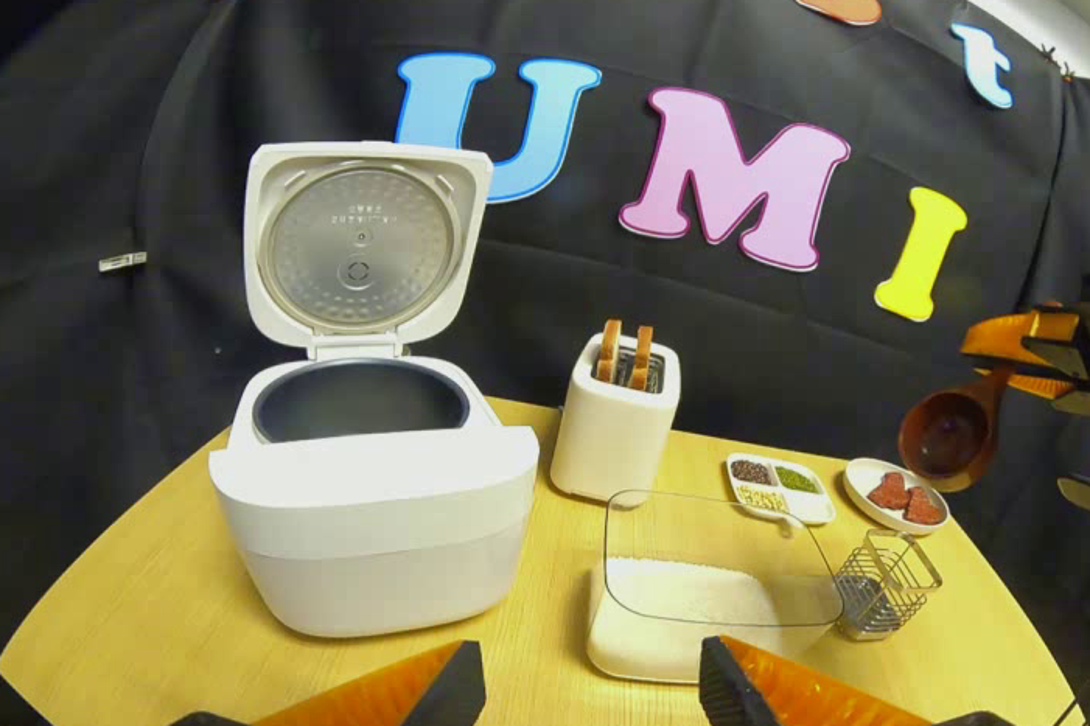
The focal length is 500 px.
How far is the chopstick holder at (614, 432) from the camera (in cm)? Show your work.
True span ≈ 12.0 cm
Edge pixels: (565, 401), (671, 427)
Span in pixels = √((671 - 565)² + (427 - 401)²) = 109 px
Depth = focal length · true span / span in pixels = 500 · 12.0 / 109 = 55.0 cm
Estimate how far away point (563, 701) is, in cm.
33.3
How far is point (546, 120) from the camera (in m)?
0.626
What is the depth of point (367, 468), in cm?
28.0
